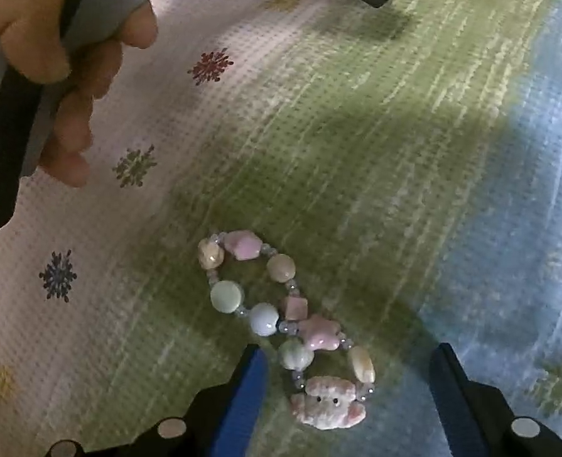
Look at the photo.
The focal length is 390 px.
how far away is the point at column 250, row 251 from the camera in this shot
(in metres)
about 0.13 metres
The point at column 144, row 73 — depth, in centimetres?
about 18 centimetres
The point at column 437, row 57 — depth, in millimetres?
about 155 millimetres
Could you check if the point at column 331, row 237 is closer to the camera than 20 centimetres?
yes
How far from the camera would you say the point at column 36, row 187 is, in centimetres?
about 17 centimetres
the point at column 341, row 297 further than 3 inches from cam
yes
